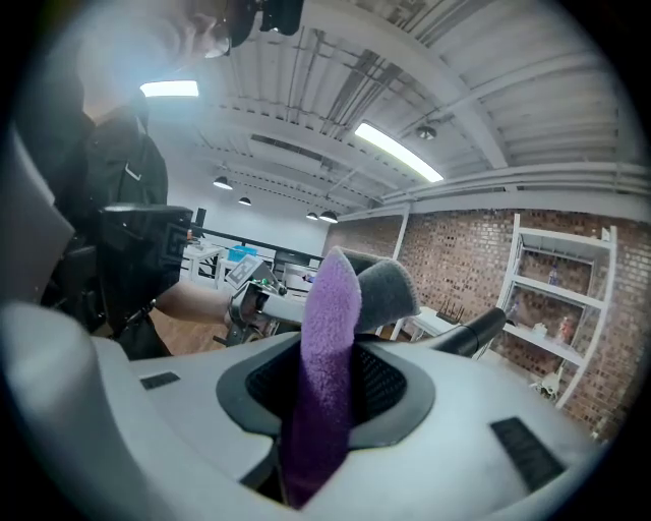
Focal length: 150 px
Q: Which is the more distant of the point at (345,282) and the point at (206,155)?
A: the point at (206,155)
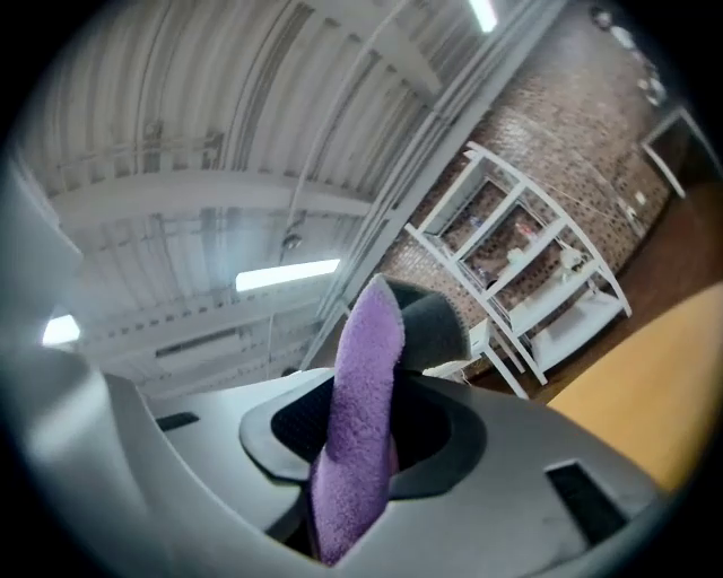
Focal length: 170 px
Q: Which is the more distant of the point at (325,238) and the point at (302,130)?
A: the point at (325,238)
